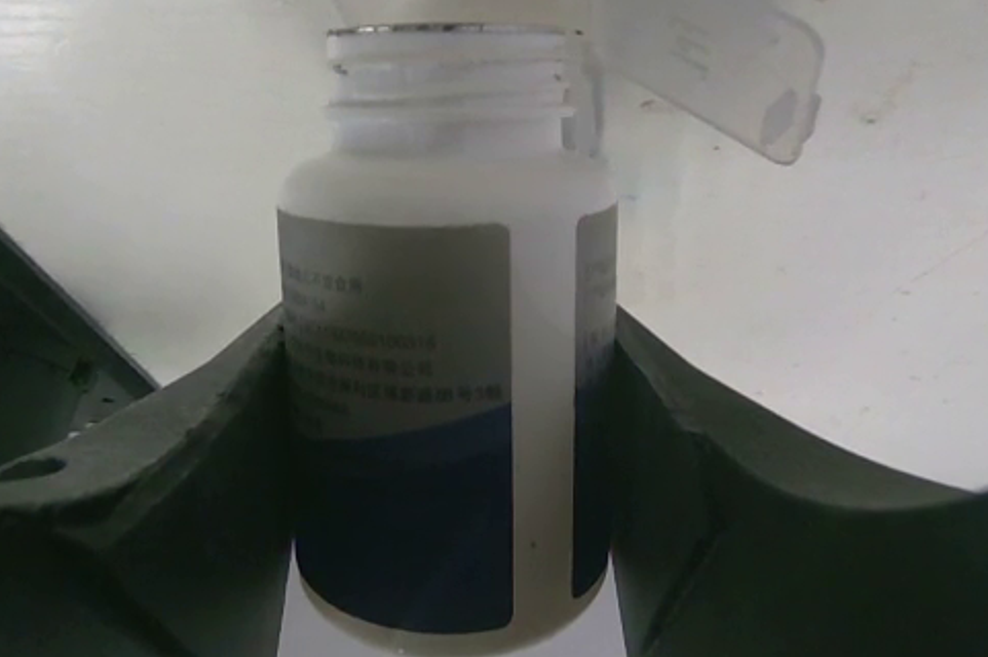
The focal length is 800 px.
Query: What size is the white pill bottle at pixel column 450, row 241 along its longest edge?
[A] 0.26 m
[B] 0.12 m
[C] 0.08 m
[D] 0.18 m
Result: C
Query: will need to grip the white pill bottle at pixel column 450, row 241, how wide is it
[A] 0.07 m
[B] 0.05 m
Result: B
